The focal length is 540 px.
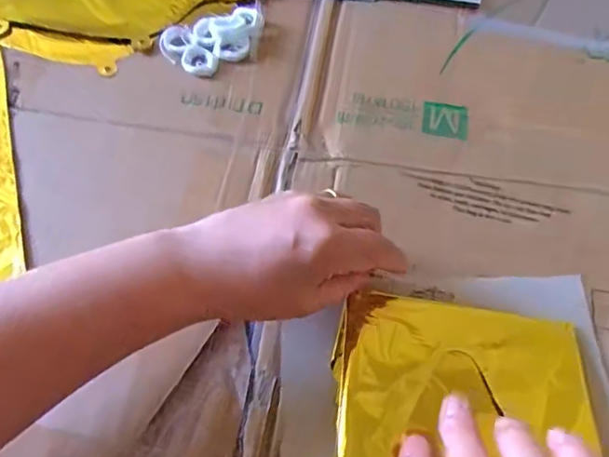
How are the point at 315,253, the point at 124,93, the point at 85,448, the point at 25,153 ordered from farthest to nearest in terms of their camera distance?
the point at 124,93 > the point at 25,153 > the point at 85,448 > the point at 315,253

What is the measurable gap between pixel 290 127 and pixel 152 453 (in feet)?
0.811

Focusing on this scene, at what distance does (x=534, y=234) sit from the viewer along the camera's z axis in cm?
36.9

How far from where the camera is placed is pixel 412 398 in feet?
0.978

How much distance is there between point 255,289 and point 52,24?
35.8 centimetres

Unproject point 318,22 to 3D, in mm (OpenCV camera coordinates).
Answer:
(11, -177, 481)

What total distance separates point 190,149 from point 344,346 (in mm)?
190

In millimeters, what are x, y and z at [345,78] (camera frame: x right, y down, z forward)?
(33, -120, 444)

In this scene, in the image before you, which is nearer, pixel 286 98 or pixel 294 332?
pixel 294 332

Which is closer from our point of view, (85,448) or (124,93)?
(85,448)

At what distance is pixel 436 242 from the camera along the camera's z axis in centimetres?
36.2

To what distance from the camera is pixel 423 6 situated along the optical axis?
0.487 meters

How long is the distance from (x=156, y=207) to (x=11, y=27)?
240 mm

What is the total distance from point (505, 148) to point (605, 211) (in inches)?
3.17

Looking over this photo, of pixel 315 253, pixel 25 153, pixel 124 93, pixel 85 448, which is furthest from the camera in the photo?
pixel 124 93

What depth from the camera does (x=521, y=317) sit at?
336 mm

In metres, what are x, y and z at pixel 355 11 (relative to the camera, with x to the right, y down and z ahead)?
(0.044, -0.188, 0.484)

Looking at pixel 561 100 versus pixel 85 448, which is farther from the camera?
pixel 561 100

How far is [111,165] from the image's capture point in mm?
395

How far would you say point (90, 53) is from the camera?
460mm

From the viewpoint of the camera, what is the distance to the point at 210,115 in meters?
0.425

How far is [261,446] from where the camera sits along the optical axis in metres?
0.304

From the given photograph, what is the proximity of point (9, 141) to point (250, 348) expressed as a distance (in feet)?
0.808
